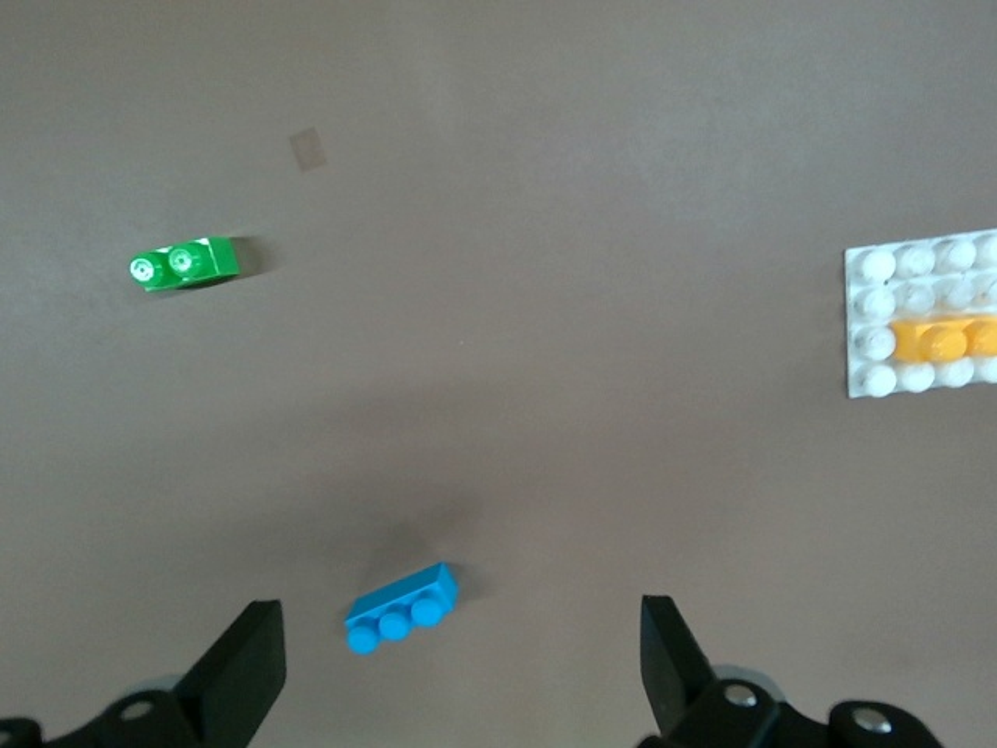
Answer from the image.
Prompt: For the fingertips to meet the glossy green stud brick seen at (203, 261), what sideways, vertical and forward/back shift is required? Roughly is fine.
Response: 224 millimetres to the left / 128 millimetres up / 315 millimetres forward.

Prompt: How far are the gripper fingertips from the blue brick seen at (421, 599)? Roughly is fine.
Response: 391 millimetres.

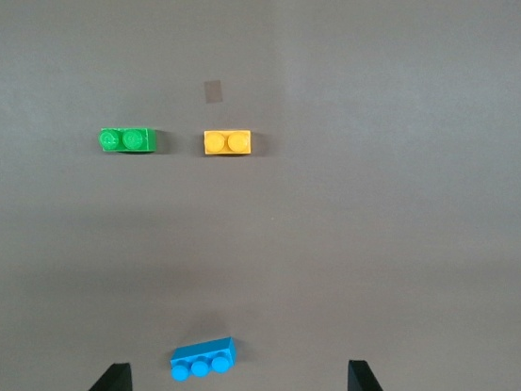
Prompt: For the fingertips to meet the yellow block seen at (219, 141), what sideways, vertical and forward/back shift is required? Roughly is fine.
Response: 51 millimetres to the left / 150 millimetres up / 333 millimetres forward.

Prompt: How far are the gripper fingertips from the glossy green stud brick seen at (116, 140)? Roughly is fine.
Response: 413 millimetres.

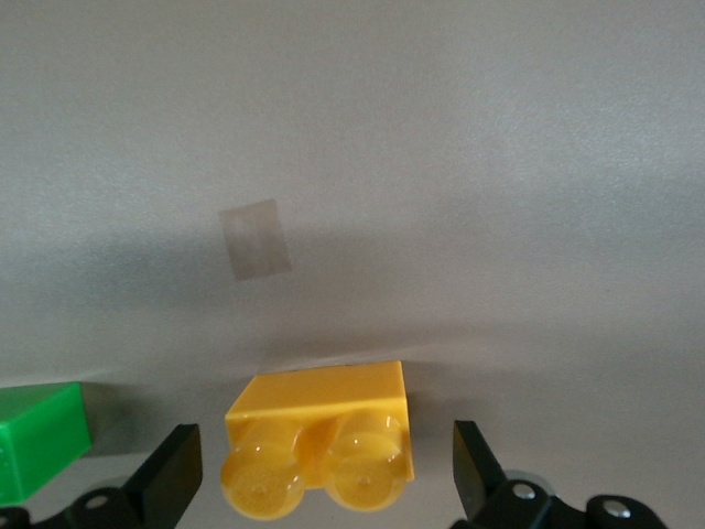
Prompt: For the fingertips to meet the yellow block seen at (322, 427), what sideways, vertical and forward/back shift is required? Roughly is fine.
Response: 1 millimetre to the left / 10 millimetres up / 18 millimetres back.

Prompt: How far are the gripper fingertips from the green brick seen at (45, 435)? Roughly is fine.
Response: 110 millimetres.

